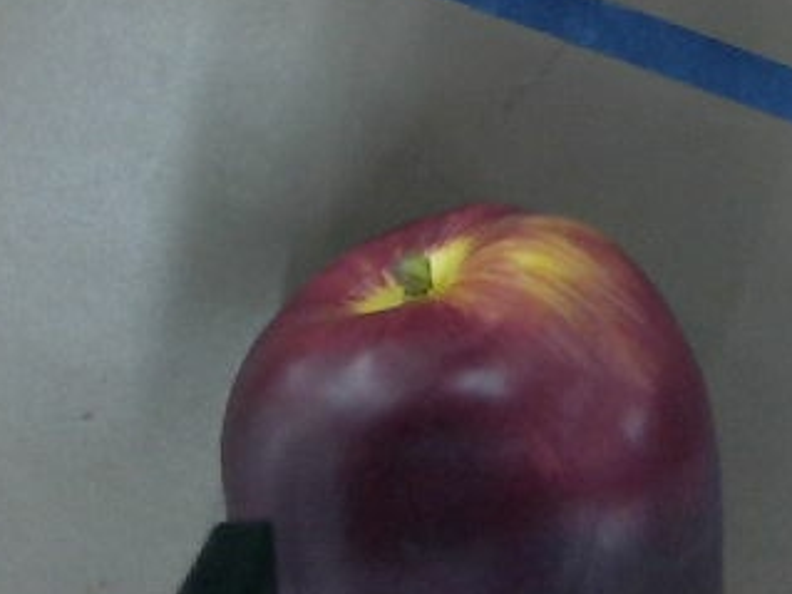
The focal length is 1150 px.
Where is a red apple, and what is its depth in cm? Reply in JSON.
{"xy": [470, 441], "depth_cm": 15.6}
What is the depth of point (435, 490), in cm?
15.4
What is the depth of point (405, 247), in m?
0.184
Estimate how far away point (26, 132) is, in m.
0.196
